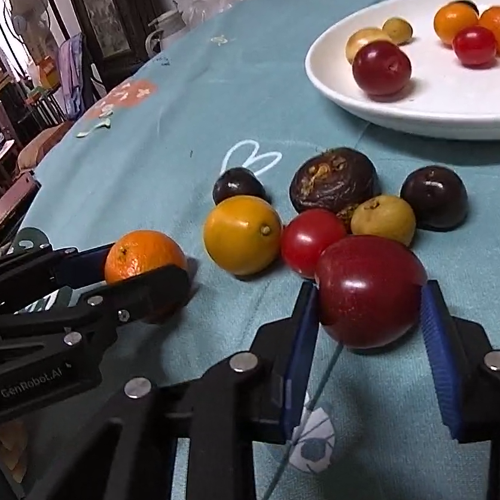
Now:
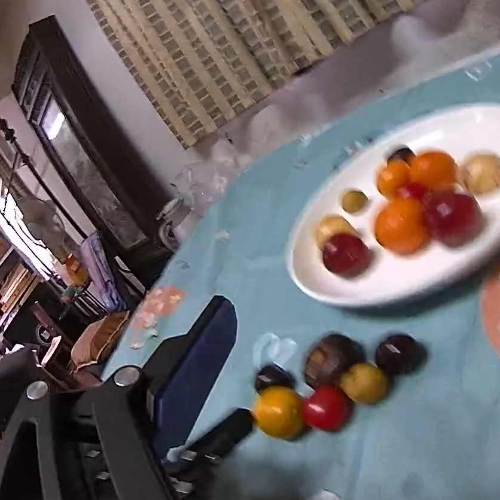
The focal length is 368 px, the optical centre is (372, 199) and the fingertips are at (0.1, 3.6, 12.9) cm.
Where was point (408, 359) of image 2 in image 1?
[447, 208]
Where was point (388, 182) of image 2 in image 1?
[449, 20]
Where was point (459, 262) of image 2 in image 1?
out of view
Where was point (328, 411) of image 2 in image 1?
[319, 244]
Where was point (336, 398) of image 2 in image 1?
[334, 231]
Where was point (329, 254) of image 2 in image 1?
[364, 59]
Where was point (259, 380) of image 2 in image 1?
[224, 188]
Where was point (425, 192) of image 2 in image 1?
[494, 42]
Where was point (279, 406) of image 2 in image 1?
[246, 220]
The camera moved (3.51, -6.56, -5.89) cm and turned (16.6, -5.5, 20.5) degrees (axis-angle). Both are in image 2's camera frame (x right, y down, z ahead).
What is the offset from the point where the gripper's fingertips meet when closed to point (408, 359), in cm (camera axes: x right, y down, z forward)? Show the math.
Match in image 1: (447, 208)
Lens distortion: large, but it has little effect on this depth
Without the rotation = (447, 208) rotated by (-16.6, 5.5, -20.5) degrees = (506, 282)
Disparity in x = 506 - 408 = 98 px
Pixels from centre = 506 - 372 = 134 px
Depth = (focal length · move right - pixels from centre · move ahead) / disparity = (368 · 3.51 - 134 · (-5.89)) / 98 = (1291.68 - (-789.26)) / 98 = 2080.94 / 98 = 21.2 cm
Right of the camera ≈ 2.2 cm
Down from the camera ≈ 9.9 cm
Offset = (right, down, depth) - fingertips = (2.2, 9.9, 21.2) - (0.1, 3.6, 12.9) = (2.1, 6.3, 8.3) cm
Would the fingertips close on that exact spot? no
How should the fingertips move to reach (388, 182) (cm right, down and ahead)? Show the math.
Match in image 1: (449, 20)
Lens distortion: too large to triangulate
Depth by eye ≈ 35.3 cm
Right of the camera = (x - centre x) · depth / focal length = (388 - 372) · 35.3 / 368 = 1.5 cm
Down from the camera = (y - centre y) · depth / focal length = (182 - 199) · 35.3 / 368 = -1.6 cm
Offset = (right, down, depth) - fingertips = (1.5, -1.6, 35.3) - (0.1, 3.6, 12.9) = (1.4, -5.2, 22.4) cm
Would the fingertips close on that exact spot? no
